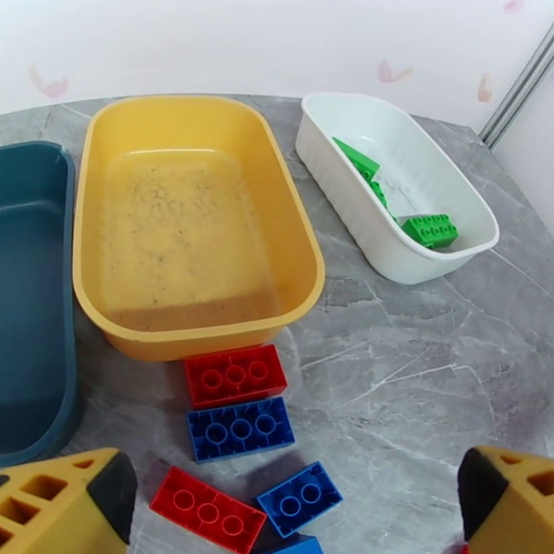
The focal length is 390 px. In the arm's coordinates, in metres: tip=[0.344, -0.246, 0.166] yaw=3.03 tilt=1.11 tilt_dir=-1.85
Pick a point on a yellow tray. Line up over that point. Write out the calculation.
Yellow tray: pixel (210, 339)
Going straight down, the gripper lands at: (230, 495)
Offset right in the picture ≈ -0.021 m
Offset up in the picture ≈ 0.087 m
Picture right, in the arm's axes = (cos(yaw), sin(yaw)) = (cos(3.03), sin(3.03)) = (-0.994, 0.111)
Picture up, in the arm's axes = (-sin(yaw), cos(yaw)) = (-0.111, -0.994)
Move = offset right × picture right + offset up × picture up = -0.021 × (-0.994, 0.111) + 0.087 × (-0.111, -0.994) = (0.011, -0.089) m
Target = tip + move = (0.344, -0.246) + (0.011, -0.089) = (0.355, -0.335) m
Length of the move = √(0.011² + (-0.089)²) = 0.090 m
Lined up before moving (within 0.02 m)? 0.090 ≥ 0.02, so no
